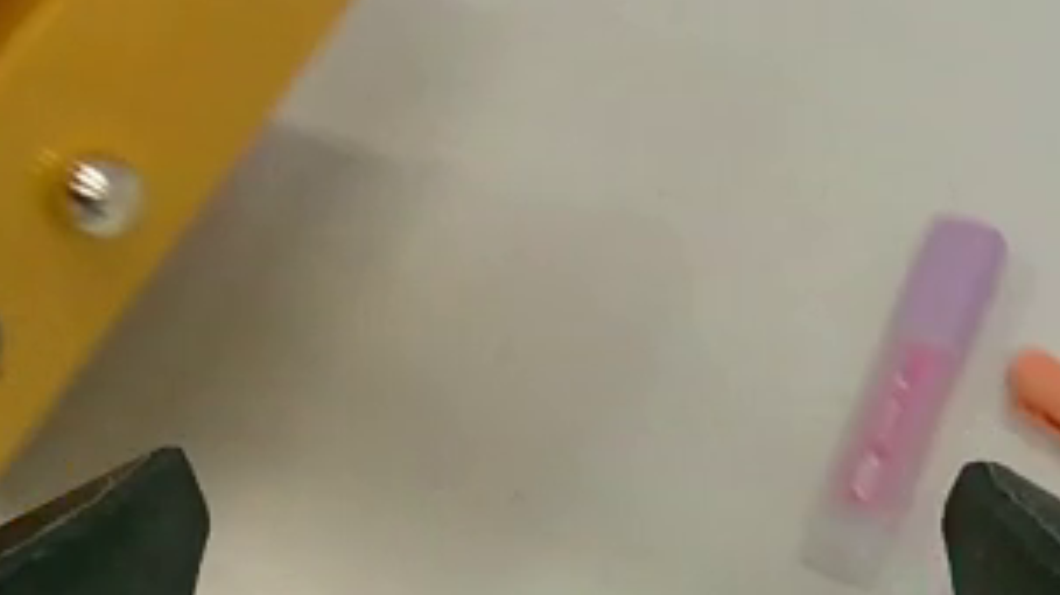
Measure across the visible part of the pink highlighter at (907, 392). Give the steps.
True span ≈ 11.8 cm
Edge pixels: (836, 575), (975, 220)
Span in the image = √((975 − 836)² + (575 − 220)²) = 381 px
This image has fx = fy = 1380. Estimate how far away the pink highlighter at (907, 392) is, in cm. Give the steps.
Depth = focal length × true span / span in the image = 1380 × 11.8 / 381 = 42.7 cm
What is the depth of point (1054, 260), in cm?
42.8
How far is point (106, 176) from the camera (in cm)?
34.8
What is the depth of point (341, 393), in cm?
46.9
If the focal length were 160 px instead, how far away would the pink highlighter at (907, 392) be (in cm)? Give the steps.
Depth = focal length × true span / span in the image = 160 × 11.8 / 381 = 5.0 cm
